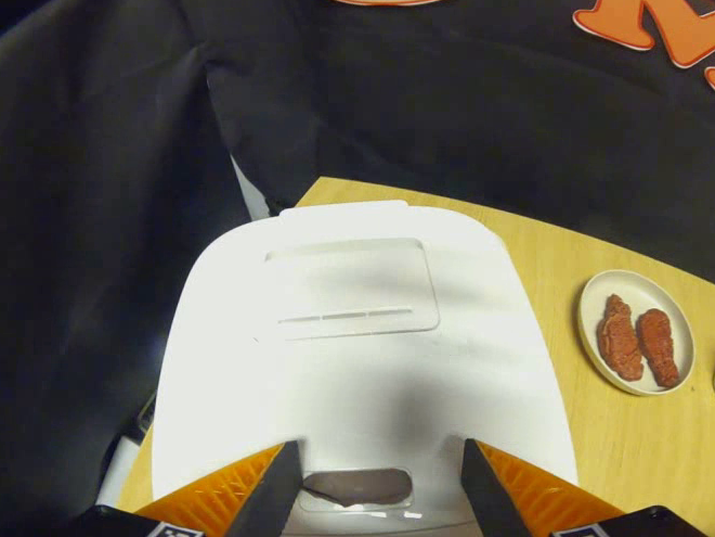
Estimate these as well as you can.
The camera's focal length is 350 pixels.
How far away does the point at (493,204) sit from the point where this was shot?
Judging by eye, the point at (493,204) is 0.604 metres from the camera.
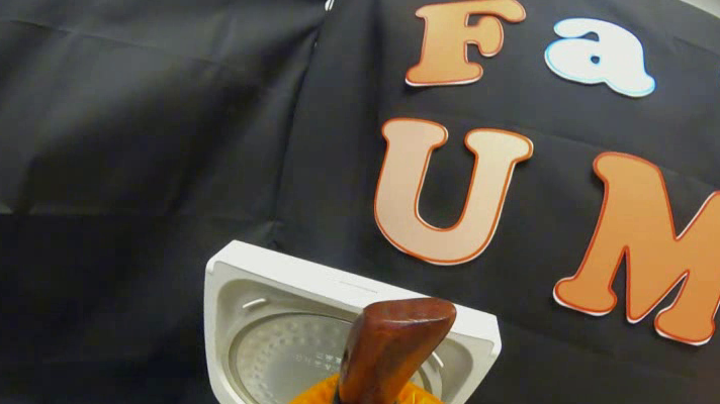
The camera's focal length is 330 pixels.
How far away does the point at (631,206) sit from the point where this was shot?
Judging by eye, the point at (631,206) is 0.402 metres from the camera.
